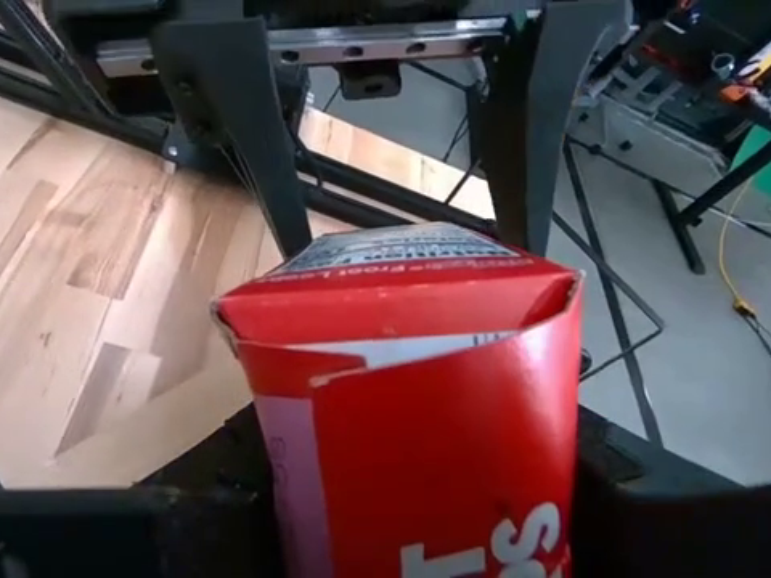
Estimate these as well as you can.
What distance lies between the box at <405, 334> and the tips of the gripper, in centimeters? 5.1 centimeters
